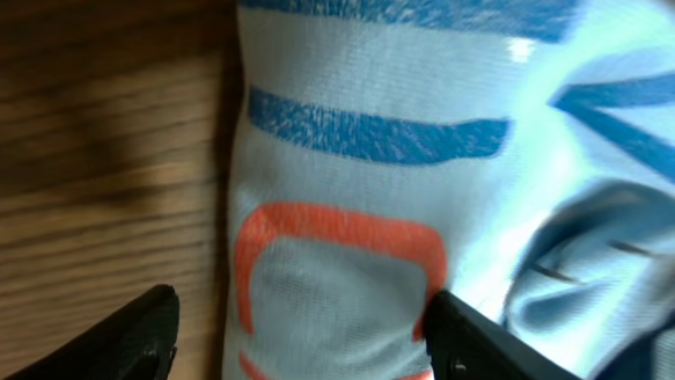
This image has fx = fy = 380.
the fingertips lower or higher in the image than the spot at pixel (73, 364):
higher
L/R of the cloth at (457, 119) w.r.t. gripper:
right
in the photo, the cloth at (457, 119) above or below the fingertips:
above
